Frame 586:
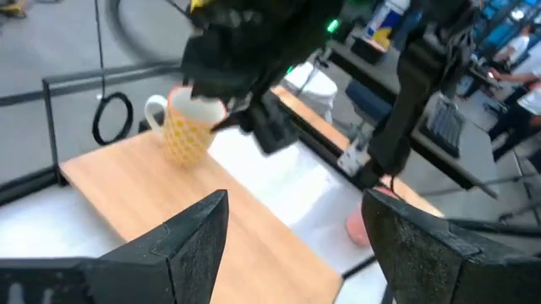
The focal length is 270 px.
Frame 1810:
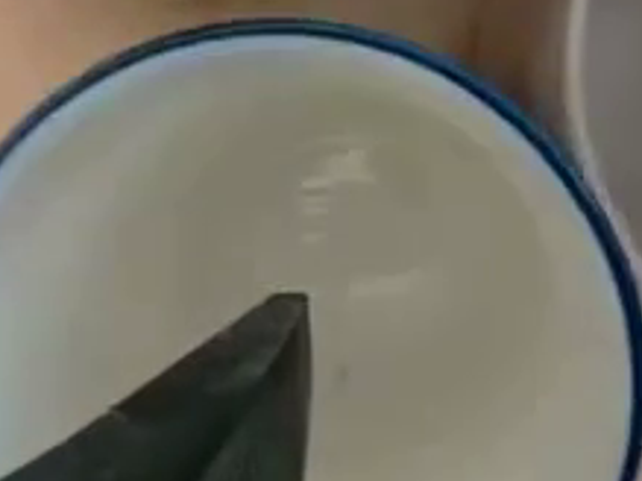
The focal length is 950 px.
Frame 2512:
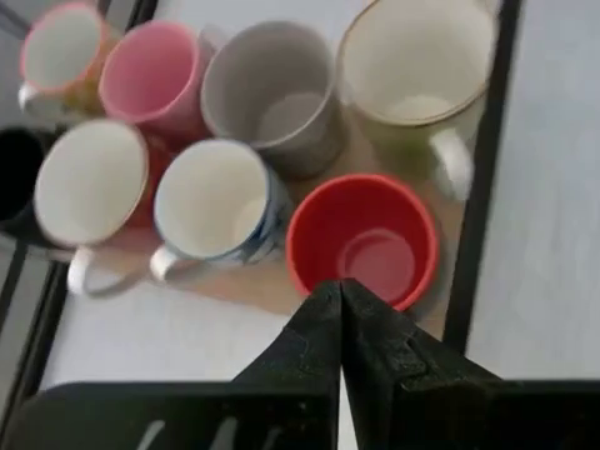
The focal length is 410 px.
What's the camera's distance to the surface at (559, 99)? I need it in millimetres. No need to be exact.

It's about 369 mm away.

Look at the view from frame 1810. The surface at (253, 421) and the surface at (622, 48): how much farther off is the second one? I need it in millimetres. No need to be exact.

Estimated 147 mm.

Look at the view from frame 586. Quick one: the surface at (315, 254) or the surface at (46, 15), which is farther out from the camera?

The surface at (46, 15) lies farther out.

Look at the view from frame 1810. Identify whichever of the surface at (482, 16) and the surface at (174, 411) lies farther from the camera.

The surface at (482, 16), by depth.

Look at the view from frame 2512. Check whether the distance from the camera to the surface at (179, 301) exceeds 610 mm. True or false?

False.

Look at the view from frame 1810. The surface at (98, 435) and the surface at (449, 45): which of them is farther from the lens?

The farther one is the surface at (449, 45).

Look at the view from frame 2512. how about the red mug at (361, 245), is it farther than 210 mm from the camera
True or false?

True.

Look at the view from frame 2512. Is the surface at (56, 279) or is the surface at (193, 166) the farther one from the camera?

That would be the surface at (56, 279).

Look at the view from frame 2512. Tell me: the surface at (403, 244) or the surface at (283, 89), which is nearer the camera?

Going with the surface at (403, 244).

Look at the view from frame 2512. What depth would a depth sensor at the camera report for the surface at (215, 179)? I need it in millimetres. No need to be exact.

It's roughly 275 mm from the lens.

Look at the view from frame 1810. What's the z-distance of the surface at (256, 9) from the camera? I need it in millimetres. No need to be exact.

221 mm, roughly.

